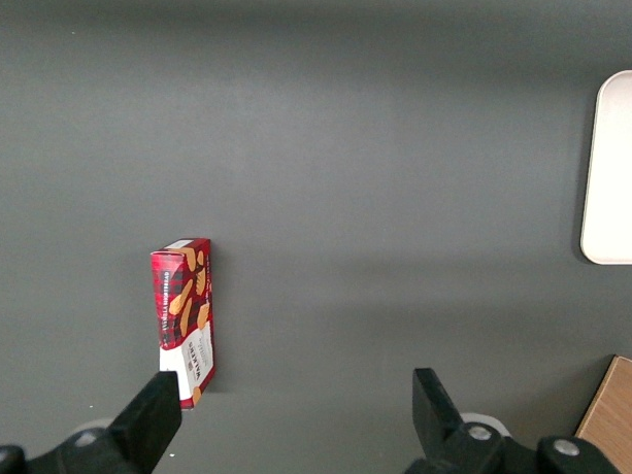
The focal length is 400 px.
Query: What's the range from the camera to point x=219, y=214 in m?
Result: Approx. 0.545 m
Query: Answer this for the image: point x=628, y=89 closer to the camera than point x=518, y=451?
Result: No
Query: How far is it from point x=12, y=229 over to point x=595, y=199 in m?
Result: Approx. 0.796 m
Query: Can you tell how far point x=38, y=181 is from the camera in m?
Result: Approx. 0.539 m
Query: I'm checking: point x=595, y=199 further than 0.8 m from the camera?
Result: No
